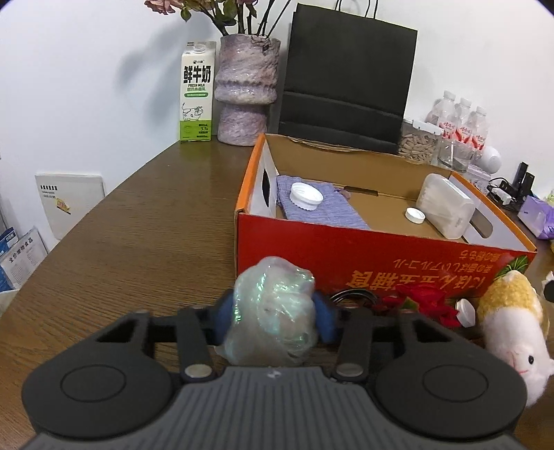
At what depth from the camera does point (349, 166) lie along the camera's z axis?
0.374m

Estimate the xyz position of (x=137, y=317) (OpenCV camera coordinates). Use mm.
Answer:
(-52, 33, 85)

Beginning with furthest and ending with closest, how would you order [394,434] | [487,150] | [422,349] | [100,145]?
[100,145] > [487,150] > [422,349] > [394,434]

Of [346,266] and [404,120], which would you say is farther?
[404,120]

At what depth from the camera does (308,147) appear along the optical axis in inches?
14.21

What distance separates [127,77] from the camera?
539 millimetres

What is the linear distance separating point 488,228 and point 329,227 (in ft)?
0.918

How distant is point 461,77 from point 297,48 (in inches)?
18.19

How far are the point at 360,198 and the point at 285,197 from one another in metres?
0.126

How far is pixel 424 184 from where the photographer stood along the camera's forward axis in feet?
1.117

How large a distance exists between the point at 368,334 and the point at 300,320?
0.044 metres

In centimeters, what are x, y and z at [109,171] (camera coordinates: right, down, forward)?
(-54.0, -19.8, 70.4)

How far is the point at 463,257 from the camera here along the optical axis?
0.177m

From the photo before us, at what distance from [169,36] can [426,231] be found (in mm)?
711

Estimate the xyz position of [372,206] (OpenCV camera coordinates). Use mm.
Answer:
(140, -36, 355)

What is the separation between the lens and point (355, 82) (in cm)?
43.7

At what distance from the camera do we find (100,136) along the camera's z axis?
638 mm

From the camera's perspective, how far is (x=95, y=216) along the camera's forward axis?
270 millimetres

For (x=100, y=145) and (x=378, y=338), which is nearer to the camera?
(x=378, y=338)

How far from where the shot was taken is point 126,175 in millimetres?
712

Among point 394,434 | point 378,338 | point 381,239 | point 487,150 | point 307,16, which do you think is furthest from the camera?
point 487,150

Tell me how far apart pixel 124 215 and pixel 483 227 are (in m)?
0.478

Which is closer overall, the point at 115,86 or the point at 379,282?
the point at 379,282
